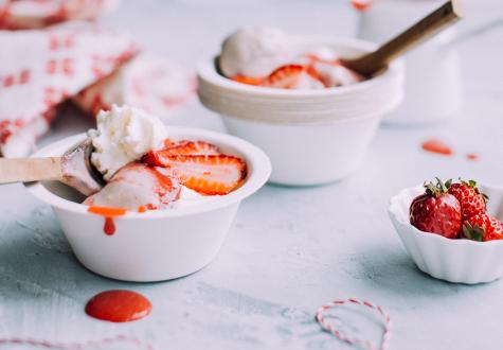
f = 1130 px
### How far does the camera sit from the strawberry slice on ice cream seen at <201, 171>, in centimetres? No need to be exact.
about 60 centimetres

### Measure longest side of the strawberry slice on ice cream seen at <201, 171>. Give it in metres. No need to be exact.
about 0.05 metres

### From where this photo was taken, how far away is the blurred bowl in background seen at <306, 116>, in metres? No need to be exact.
about 0.67 metres

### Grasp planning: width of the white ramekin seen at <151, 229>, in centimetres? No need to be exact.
about 10 centimetres

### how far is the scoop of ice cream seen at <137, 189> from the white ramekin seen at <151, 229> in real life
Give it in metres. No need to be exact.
about 0.02 metres

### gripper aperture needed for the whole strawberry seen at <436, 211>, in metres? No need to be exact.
about 0.03 metres

